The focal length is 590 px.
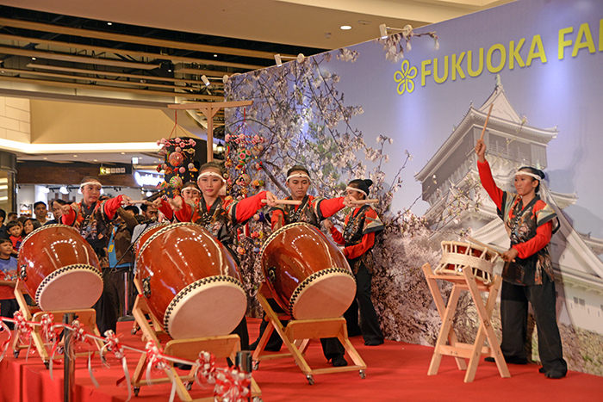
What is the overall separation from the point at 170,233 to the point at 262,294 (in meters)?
1.06

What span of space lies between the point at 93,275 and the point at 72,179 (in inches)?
504

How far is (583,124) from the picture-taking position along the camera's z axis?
12.6ft

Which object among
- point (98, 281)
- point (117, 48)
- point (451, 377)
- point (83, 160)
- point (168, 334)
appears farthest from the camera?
point (83, 160)

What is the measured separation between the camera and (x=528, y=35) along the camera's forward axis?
13.4 feet

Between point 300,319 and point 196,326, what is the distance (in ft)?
2.54

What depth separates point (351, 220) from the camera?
5023mm

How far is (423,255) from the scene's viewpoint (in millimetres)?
4812

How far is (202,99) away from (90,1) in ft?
14.4

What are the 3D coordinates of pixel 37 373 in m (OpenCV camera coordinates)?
(-1.69, 1.11, 3.82)

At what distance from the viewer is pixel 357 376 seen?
12.1 feet

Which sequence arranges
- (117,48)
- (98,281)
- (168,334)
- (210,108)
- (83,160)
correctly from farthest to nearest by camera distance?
(83,160) > (117,48) > (210,108) > (98,281) > (168,334)

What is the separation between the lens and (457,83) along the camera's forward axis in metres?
4.55

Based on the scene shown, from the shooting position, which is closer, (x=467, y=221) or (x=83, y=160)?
(x=467, y=221)

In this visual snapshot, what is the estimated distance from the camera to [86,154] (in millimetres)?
14141

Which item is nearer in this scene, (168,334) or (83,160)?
(168,334)

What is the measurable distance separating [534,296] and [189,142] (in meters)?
4.24

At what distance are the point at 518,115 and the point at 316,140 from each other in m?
2.08

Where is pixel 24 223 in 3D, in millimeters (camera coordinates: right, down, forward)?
(-3209, 260, 6891)

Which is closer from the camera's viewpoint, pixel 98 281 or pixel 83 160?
pixel 98 281

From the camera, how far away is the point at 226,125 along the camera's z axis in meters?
6.80

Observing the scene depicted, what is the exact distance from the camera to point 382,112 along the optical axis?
16.9 feet

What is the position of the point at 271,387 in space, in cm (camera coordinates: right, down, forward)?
(-17, 109, 346)
